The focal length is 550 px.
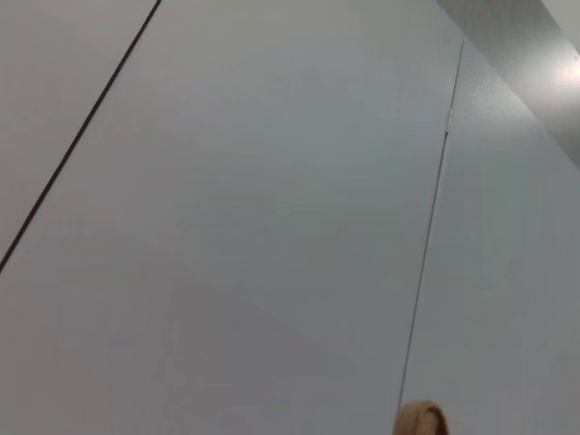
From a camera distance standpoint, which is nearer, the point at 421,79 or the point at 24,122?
the point at 24,122

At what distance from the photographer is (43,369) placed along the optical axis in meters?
0.368

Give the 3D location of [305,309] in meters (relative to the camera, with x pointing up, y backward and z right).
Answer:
(-0.088, -0.540, 0.021)

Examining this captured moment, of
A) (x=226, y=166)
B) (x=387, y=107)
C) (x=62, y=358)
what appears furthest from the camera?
(x=387, y=107)

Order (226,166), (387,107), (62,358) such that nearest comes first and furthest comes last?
(62,358)
(226,166)
(387,107)

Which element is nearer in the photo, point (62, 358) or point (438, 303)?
point (62, 358)

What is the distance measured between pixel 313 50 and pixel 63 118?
1.084 feet

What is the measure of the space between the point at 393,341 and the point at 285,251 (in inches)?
6.90

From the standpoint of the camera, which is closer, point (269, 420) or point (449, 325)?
point (269, 420)

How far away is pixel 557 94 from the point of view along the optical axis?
4.157 ft

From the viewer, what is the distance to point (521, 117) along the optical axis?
101.8 cm

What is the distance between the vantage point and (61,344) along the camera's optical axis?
0.379 m

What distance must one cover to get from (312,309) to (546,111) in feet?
2.913

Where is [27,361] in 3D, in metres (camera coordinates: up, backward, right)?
(-0.092, -0.363, -0.167)

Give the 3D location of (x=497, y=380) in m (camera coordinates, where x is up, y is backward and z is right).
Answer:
(-0.211, -0.734, 0.282)

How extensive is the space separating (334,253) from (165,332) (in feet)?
0.722

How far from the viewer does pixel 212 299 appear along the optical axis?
0.470 m

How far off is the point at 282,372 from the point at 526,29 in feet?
3.485

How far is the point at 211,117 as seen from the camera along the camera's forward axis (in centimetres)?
52.1

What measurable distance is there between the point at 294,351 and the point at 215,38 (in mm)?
314

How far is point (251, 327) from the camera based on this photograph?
49.0cm

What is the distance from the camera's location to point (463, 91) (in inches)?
34.96

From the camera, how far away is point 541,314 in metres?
0.870
